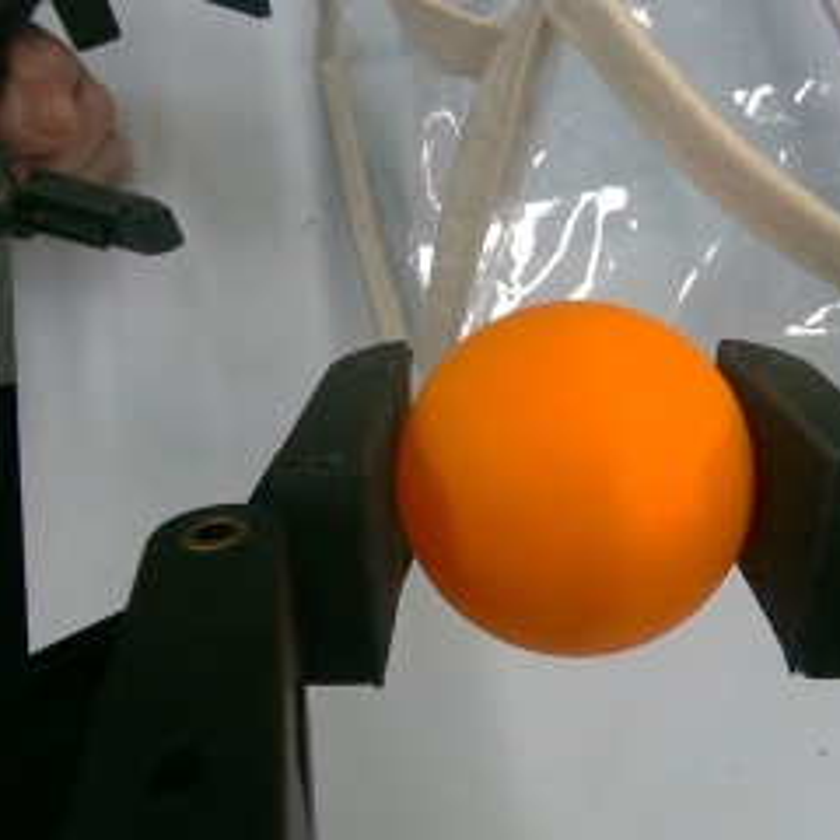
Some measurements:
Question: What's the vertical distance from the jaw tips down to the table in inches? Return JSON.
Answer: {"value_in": 7.4}

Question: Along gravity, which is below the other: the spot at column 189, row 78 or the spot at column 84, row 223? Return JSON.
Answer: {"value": "spot at column 189, row 78"}

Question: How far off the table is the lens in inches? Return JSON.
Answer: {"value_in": 11.7}

